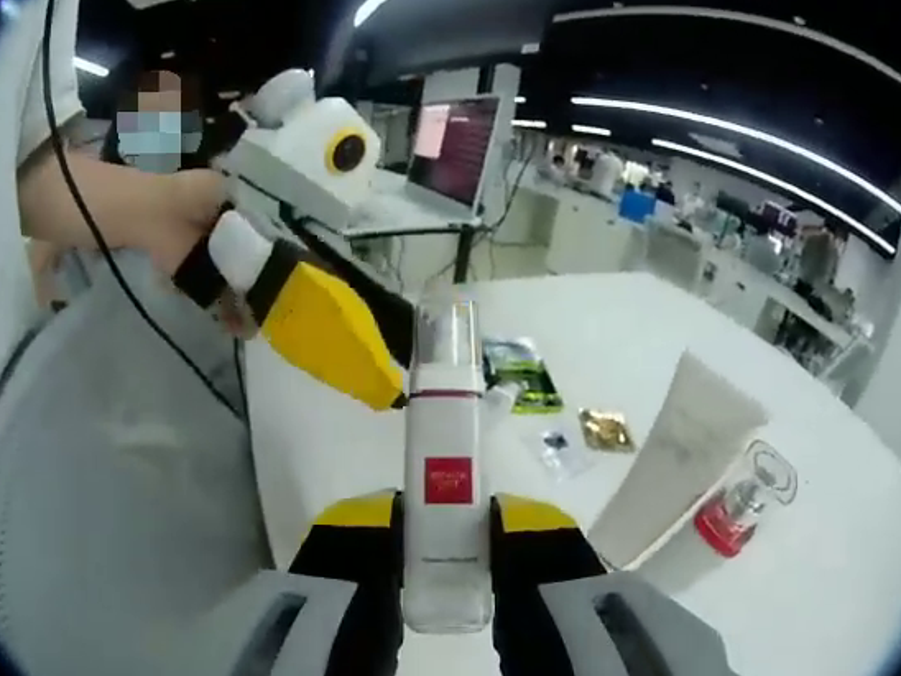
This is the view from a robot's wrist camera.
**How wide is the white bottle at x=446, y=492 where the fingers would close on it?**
2.3 cm

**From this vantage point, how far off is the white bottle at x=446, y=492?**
10.2 cm

